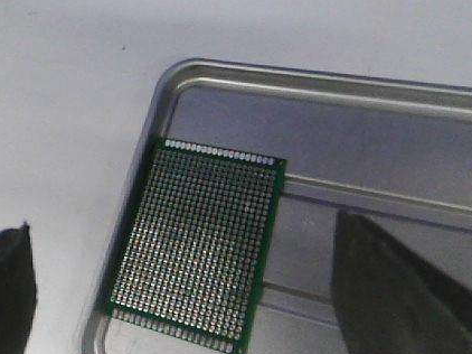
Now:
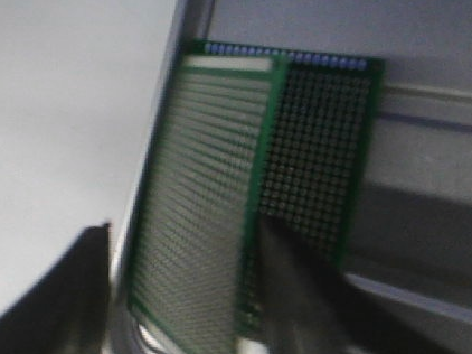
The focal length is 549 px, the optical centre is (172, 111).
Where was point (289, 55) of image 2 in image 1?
[224, 151]
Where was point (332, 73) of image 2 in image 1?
[252, 165]
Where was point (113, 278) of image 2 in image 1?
[86, 308]
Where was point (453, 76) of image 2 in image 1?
[326, 172]
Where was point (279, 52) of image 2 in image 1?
[217, 149]
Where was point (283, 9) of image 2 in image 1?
[221, 122]
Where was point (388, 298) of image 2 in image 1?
[286, 315]
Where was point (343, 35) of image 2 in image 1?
[260, 142]
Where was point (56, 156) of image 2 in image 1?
[40, 217]
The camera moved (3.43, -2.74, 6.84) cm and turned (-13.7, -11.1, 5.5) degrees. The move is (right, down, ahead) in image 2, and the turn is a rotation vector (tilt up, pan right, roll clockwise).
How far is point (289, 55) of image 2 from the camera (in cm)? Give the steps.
Match in image 1: (224, 151)
Lens distortion: small
With the camera's turn undone = (224, 151) rotated by (13.7, 11.1, -5.5) degrees = (334, 7)
Parallax in y = 7 - 55 = -48 px
Pixels from centre = 7 - 111 = -104 px
Depth = (focal length * move down - pixels from centre * move ahead) / parallax = (549 * (-2.74) - (-104) * 6.84) / (-48) = (-1504.26 - (-711.36)) / (-48) = -792.9 / (-48) = 16.5 cm
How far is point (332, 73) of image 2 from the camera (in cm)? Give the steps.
Match in image 1: (252, 165)
Lens distortion: small
With the camera's turn undone = (252, 165) rotated by (13.7, 11.1, -5.5) degrees = (365, 18)
Parallax in y = 18 - 73 = -55 px
Pixels from centre = 18 - 111 = -93 px
Depth = (focal length * move down - pixels from centre * move ahead) / parallax = (549 * (-2.74) - (-93) * 6.84) / (-55) = (-1504.26 - (-636.12)) / (-55) = -868.14 / (-55) = 15.8 cm
